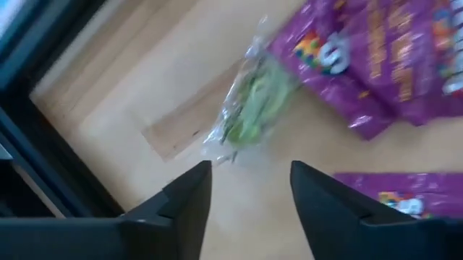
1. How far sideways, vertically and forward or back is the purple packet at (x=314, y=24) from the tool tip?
Approximately 0.026 metres to the right, 0.065 metres up and 0.017 metres forward.
